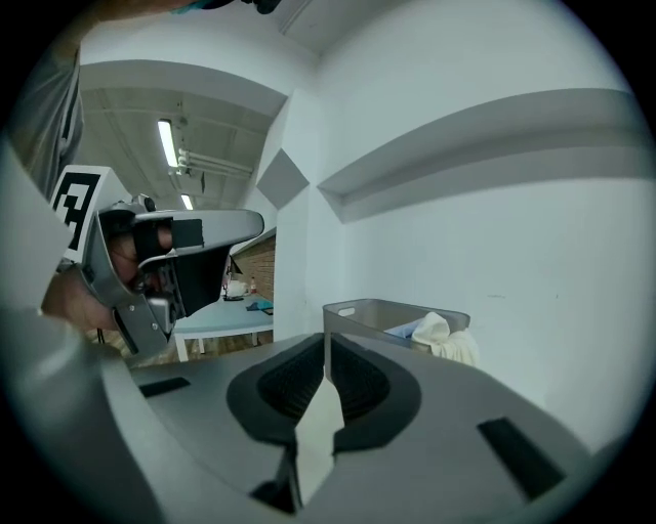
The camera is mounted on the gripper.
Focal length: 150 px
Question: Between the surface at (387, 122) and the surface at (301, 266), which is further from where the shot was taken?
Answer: The surface at (301, 266) is the more distant one.

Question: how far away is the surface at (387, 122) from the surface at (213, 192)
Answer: Straight line: 437.3 cm.

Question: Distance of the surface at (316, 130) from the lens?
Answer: Its depth is about 66.3 cm.

